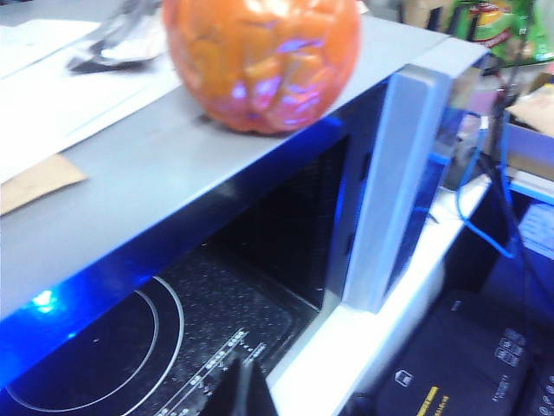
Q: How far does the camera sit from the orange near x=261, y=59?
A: Relative to the camera, the orange near x=261, y=59 sits at a depth of 12.9 centimetres.
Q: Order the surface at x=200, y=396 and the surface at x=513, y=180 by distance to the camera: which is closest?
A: Between the surface at x=200, y=396 and the surface at x=513, y=180, the lens is nearest to the surface at x=200, y=396.
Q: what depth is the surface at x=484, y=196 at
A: The surface at x=484, y=196 sits 62.6 centimetres from the camera.
